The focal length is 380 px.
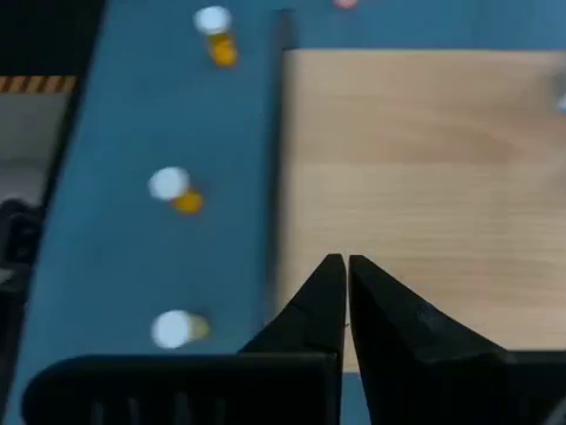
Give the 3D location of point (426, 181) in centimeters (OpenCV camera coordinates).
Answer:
(8.4, -1.8, 21.8)

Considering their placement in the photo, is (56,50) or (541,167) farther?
(56,50)

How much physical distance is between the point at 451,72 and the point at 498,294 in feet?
0.458

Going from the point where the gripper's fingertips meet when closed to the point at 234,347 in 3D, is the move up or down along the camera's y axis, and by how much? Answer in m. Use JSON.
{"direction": "down", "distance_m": 0.101}

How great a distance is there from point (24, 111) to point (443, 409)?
167.4 centimetres

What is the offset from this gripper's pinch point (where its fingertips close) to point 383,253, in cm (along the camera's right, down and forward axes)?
(3.6, 0.5, 10.2)

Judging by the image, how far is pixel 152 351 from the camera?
0.351 metres

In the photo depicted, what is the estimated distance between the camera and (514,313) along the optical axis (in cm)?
19.5

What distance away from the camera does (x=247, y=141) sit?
1.307 feet

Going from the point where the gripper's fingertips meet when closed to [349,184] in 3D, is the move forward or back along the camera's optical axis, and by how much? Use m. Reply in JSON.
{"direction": "forward", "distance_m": 0.114}

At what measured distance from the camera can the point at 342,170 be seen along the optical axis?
8.84 inches

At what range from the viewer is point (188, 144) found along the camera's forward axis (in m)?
0.403

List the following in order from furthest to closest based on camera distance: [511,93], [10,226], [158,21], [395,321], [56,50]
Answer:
[56,50], [158,21], [10,226], [511,93], [395,321]

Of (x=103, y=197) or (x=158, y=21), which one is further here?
(x=158, y=21)

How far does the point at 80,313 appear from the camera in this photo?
14.38 inches

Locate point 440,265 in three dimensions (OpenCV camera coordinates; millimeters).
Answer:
(88, 29, 205)

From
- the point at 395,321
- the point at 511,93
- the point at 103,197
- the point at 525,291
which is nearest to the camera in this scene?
the point at 395,321

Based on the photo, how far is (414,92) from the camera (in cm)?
23.4

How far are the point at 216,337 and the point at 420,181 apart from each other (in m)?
0.230

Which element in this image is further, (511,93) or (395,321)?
(511,93)

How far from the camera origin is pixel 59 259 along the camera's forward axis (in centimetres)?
38.1

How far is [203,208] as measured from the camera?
1.254ft

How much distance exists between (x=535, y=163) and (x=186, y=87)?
0.344 meters

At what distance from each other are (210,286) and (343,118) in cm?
20.7

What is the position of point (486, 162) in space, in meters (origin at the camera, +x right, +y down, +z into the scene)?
(0.121, -0.030, 0.217)

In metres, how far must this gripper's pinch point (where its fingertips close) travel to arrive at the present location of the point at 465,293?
0.124

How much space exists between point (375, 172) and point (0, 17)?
6.090ft
